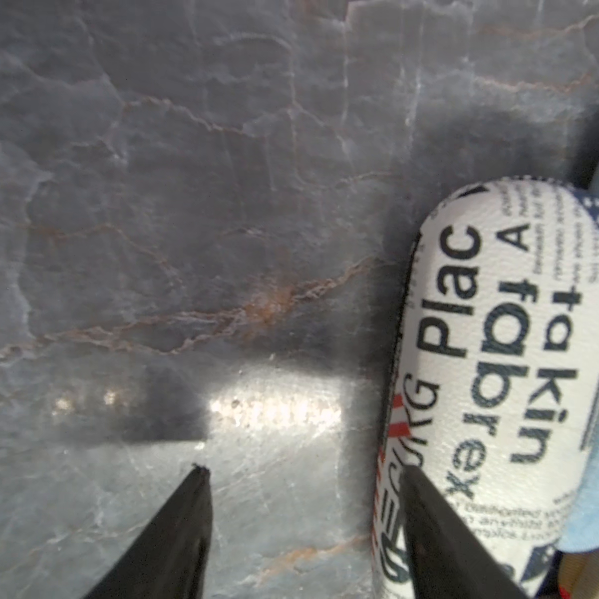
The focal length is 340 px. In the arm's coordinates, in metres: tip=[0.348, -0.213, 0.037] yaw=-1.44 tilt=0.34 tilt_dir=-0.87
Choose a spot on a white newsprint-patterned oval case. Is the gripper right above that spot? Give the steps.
White newsprint-patterned oval case: at (500, 362)
Going straight down, the gripper lands at: (279, 435)
Error right in the image ~ 0.051 m
Error up in the image ~ 0.035 m
Image right, in the arm's axes = (cos(yaw), sin(yaw)) = (cos(-1.44), sin(-1.44)) = (0.130, -0.991)
Image up, in the arm's axes = (-sin(yaw), cos(yaw)) = (0.991, 0.130)
Move = error right * image right + error up * image up = 0.051 * (0.130, -0.991) + 0.035 * (0.991, 0.130) = (0.041, -0.046) m
Goal = tip + move = (0.348, -0.213) + (0.041, -0.046) = (0.389, -0.259) m
Distance to move = sqrt(0.041**2 + (-0.046)**2) = 0.062 m
Lined up (within 0.02 m)? 0.062 >= 0.02, so no
